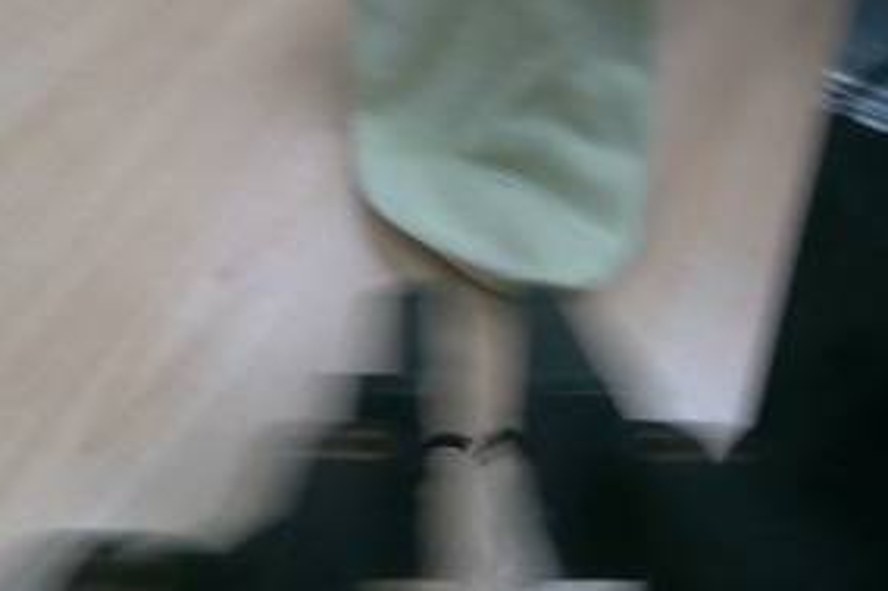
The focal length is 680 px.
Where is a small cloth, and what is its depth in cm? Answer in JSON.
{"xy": [504, 26], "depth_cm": 16.8}
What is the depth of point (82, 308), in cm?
16.3
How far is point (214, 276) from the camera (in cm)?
16.9
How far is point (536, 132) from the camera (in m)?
0.178
